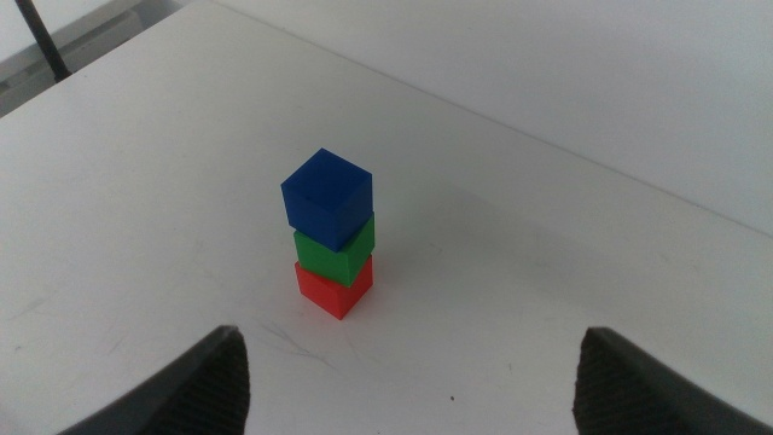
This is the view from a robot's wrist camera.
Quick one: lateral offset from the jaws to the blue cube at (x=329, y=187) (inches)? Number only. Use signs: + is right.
-1.9
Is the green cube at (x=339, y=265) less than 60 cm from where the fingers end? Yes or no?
Yes
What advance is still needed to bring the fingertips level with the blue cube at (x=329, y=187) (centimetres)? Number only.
28.7
